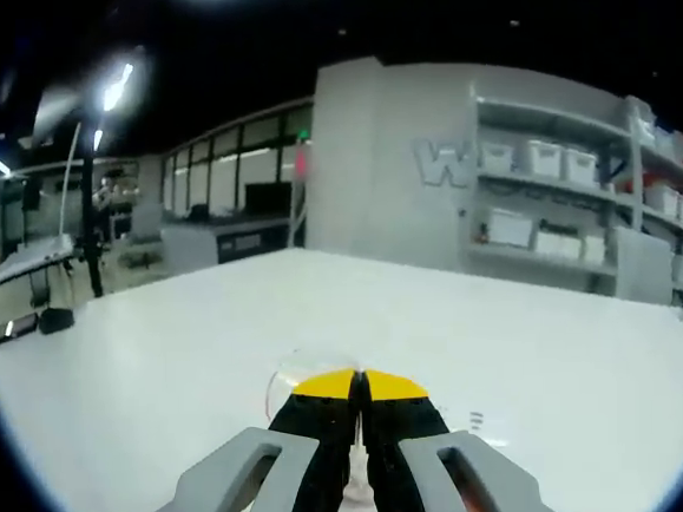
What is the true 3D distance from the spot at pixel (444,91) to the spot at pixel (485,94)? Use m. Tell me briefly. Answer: Close to 0.47 m.
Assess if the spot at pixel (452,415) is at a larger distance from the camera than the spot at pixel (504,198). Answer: Nope.
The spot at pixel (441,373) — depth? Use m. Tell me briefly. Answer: Depth: 0.27 m.
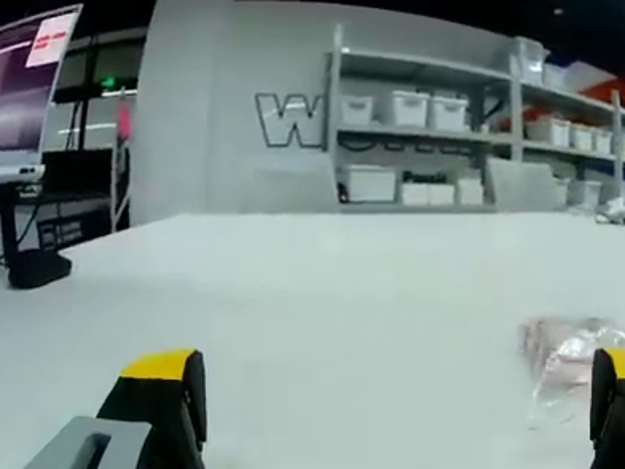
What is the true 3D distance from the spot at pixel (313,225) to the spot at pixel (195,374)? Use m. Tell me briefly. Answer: Close to 0.80 m.
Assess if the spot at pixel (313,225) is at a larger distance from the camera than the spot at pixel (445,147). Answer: Nope.
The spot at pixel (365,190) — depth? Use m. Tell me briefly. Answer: Depth: 2.60 m.
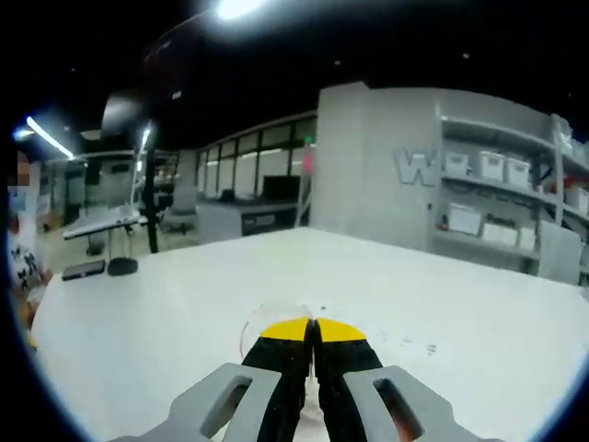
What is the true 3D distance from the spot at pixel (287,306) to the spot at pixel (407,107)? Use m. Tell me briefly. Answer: Close to 3.00 m.
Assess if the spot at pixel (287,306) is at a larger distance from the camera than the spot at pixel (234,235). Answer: Nope.
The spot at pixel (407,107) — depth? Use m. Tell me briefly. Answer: Depth: 2.13 m.
